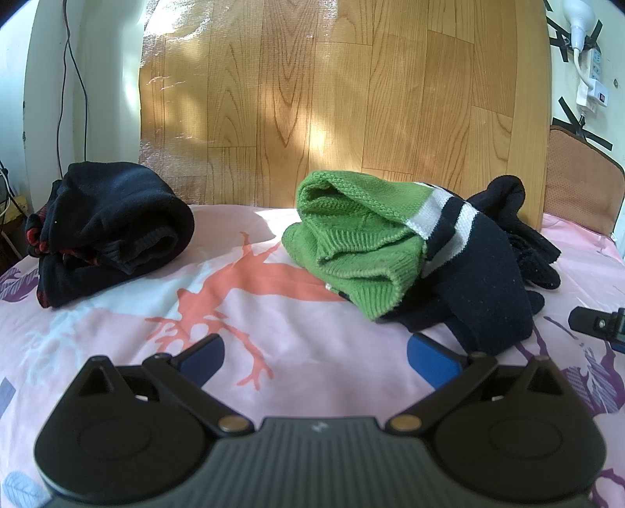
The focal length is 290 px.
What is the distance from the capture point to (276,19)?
0.339 meters

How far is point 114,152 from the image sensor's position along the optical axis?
1.425 feet

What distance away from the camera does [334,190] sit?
262 mm

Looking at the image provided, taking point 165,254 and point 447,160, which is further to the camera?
point 447,160

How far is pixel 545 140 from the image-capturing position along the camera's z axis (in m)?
0.394

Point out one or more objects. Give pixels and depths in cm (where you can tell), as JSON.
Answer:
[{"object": "hanging black cable", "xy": [85, 104]}, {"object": "wall", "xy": [611, 55]}, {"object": "pink printed sheet", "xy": [296, 344], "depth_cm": 19.6}]

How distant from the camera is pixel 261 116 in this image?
0.428 m

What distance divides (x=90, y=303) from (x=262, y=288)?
0.173 metres

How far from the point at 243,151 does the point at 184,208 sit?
0.754 ft

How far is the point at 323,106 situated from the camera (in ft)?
1.371

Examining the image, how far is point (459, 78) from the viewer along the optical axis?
0.373 m

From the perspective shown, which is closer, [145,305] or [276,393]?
[276,393]

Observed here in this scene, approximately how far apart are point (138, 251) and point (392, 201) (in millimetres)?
239

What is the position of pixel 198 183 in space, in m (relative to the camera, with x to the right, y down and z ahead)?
(-0.221, -0.150, 0.478)

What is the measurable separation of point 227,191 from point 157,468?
49.6cm

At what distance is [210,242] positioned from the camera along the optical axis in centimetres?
33.0

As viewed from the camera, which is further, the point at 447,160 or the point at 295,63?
the point at 447,160

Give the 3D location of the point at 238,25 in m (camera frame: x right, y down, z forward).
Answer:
(-0.136, -0.396, 0.341)
